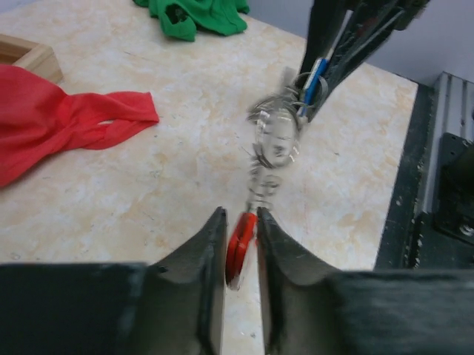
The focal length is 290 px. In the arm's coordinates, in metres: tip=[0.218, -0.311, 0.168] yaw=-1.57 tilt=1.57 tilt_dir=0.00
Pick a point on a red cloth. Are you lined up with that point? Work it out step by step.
Red cloth: at (45, 121)
Going straight down, the gripper lands at: (226, 304)
Gap right in the image ≈ -0.212 m
Gap up in the image ≈ 0.169 m
Image right, in the arm's axes = (cos(yaw), sin(yaw)) = (cos(-1.57), sin(-1.57)) = (0.001, -1.000)
Image up, in the arm's axes = (-sin(yaw), cos(yaw)) = (1.000, 0.001)
Move = gap right × image right + gap up × image up = -0.212 × (0.001, -1.000) + 0.169 × (1.000, 0.001) = (0.169, 0.212) m
Goal = tip + move = (0.218, -0.311) + (0.169, 0.212) = (0.387, -0.099) m
Length of the move = √(0.169² + 0.212²) = 0.271 m
Lined up (within 0.02 m)? 0.271 ≥ 0.02, so no
